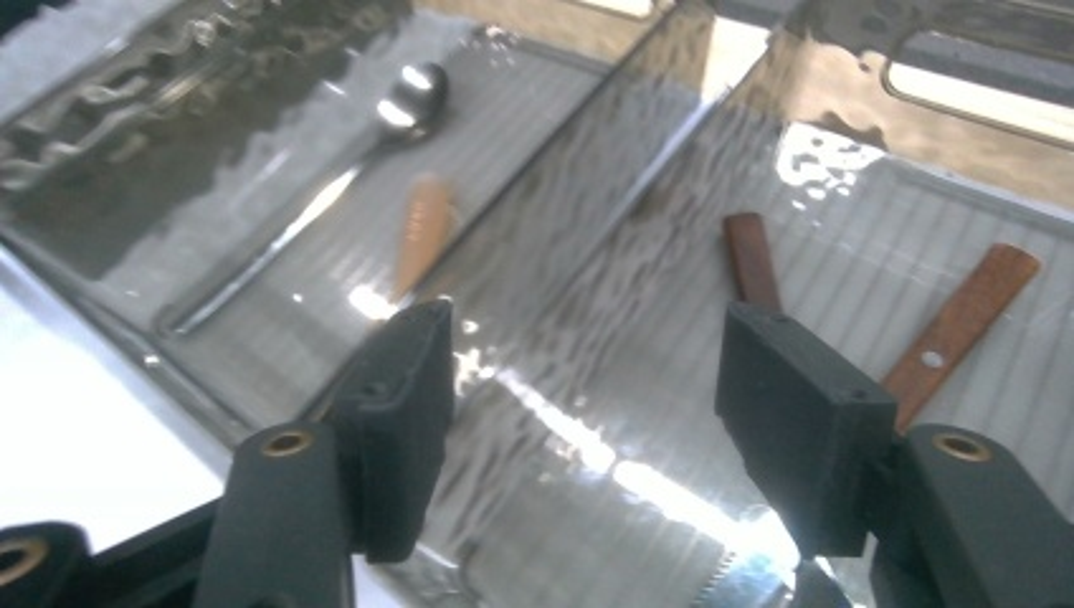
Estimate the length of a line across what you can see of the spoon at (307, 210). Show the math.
Actual span ~ 17.7 cm
Opposite edges: (186, 333), (445, 72)
Apparent span = sqrt((445 - 186)**2 + (333 - 72)**2) = 368 px
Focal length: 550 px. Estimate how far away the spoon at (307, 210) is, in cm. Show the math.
Depth = focal length * actual span / apparent span = 550 * 17.7 / 368 = 26.5 cm
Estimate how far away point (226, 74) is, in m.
0.276
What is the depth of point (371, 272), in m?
0.252
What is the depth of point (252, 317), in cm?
24.6
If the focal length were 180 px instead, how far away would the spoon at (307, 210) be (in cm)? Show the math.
Depth = focal length * actual span / apparent span = 180 * 17.7 / 368 = 8.7 cm
